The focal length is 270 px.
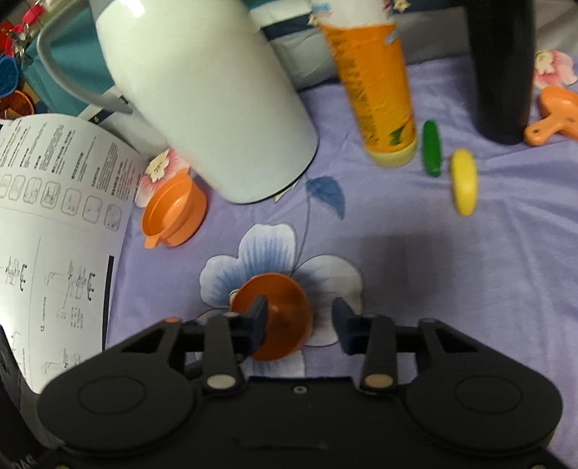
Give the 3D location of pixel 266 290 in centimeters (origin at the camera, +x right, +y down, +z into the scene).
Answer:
(-2.5, 4.0, 20.0)

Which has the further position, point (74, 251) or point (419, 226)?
point (74, 251)

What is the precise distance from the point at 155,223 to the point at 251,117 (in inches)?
8.35

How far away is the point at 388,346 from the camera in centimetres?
7.2

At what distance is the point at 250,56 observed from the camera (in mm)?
183

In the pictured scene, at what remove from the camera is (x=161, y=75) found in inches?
6.21

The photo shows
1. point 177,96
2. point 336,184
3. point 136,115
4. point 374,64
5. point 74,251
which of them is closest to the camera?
point 374,64

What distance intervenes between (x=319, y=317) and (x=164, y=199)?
0.272 metres

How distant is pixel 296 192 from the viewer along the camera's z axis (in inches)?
10.84

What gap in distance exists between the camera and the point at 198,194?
1.013ft

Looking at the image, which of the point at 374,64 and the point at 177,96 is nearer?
the point at 374,64

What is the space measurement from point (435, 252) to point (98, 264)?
1.462 ft

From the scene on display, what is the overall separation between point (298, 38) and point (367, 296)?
0.276 m

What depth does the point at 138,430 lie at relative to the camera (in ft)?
0.113

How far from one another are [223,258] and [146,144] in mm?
329

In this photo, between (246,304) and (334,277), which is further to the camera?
(334,277)

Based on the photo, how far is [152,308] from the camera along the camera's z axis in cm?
28.7

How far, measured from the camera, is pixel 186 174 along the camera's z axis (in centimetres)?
32.1

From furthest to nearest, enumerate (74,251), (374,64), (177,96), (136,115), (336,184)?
(136,115) → (74,251) → (336,184) → (177,96) → (374,64)

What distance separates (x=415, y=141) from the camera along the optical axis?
220mm

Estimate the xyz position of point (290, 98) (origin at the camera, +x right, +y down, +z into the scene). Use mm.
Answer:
(-8, -140, 243)

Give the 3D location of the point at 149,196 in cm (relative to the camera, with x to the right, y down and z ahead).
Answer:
(-25.1, -7.2, 39.7)

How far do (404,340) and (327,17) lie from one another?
0.183 metres
